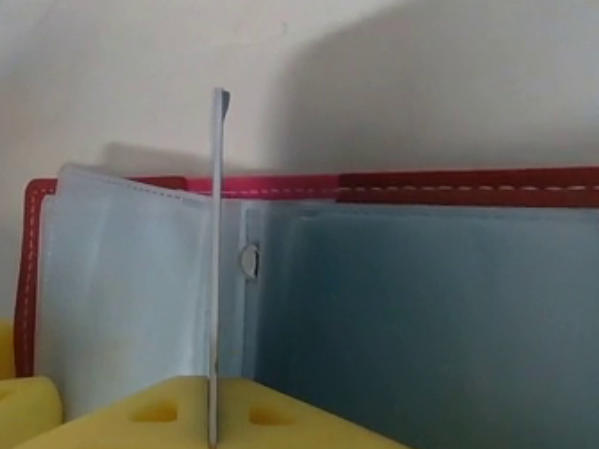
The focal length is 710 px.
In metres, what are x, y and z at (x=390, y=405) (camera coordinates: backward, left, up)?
(-0.110, -0.013, -0.027)

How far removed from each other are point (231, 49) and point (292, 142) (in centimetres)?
2.8

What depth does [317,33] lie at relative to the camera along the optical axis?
0.418 feet

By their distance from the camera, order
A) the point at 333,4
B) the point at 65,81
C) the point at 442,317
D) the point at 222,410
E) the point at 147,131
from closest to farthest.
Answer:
1. the point at 222,410
2. the point at 442,317
3. the point at 333,4
4. the point at 147,131
5. the point at 65,81

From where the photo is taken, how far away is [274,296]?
0.414 ft

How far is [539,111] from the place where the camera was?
0.325ft

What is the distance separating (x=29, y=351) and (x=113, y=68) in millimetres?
77

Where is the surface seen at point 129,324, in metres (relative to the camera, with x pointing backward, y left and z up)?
(-0.141, 0.034, -0.020)

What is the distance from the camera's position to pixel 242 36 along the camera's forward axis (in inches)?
5.56

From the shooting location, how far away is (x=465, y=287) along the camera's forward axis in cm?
10.3

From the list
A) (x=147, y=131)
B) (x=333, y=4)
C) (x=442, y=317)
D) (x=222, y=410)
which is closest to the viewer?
(x=222, y=410)

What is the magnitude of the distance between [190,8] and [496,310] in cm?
9.6

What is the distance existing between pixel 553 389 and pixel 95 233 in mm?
96

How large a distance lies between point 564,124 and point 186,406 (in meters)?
0.061

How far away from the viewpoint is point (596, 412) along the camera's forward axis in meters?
0.090

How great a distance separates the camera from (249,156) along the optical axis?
0.451 ft

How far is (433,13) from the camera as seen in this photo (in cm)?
11.1

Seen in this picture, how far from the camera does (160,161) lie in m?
0.158

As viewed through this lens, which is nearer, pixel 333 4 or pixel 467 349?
pixel 467 349

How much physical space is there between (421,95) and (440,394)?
44 mm

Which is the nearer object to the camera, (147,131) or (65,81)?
(147,131)

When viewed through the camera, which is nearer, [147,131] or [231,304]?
[231,304]

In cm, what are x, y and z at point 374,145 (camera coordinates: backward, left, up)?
(-11.7, -1.2, 1.3)
